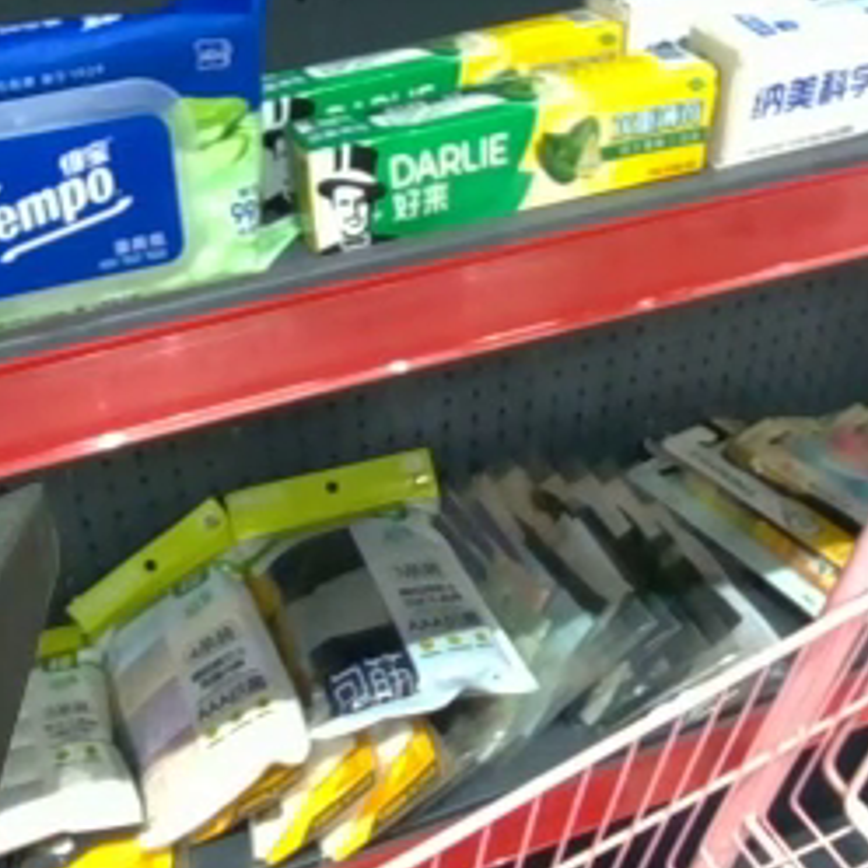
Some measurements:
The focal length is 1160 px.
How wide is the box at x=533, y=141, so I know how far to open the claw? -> 5.2 centimeters.
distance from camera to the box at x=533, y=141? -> 49.3 centimeters.
